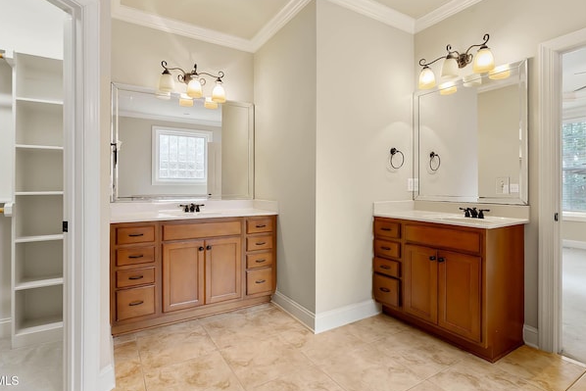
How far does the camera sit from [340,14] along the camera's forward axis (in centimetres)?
256

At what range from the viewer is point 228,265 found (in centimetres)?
283

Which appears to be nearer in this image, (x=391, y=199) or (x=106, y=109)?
(x=106, y=109)

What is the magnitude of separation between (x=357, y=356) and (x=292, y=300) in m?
0.82

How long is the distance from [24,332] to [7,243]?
66cm

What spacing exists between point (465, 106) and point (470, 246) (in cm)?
128

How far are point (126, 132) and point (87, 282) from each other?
1664mm

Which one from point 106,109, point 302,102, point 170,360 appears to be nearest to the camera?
point 106,109

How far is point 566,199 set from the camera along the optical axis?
5694 mm

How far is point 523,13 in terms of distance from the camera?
221 centimetres

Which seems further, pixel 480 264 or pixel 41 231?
pixel 41 231

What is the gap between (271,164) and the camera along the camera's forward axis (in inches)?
123

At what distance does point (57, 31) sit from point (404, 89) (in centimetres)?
292

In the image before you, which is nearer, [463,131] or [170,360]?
[170,360]

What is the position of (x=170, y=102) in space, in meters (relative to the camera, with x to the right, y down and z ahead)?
(-1.18, -0.90, 3.05)

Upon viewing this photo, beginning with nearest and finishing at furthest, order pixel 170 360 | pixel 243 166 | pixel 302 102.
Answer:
pixel 170 360
pixel 302 102
pixel 243 166

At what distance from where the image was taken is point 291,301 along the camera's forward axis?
283cm

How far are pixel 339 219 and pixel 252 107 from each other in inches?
64.7

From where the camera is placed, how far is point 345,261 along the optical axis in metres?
2.67

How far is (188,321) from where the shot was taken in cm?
271

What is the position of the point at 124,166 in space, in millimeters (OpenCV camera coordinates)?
(-1507, -266, 2869)

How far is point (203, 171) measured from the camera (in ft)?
10.6

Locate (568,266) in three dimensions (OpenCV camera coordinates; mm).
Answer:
(3854, 983, 4340)
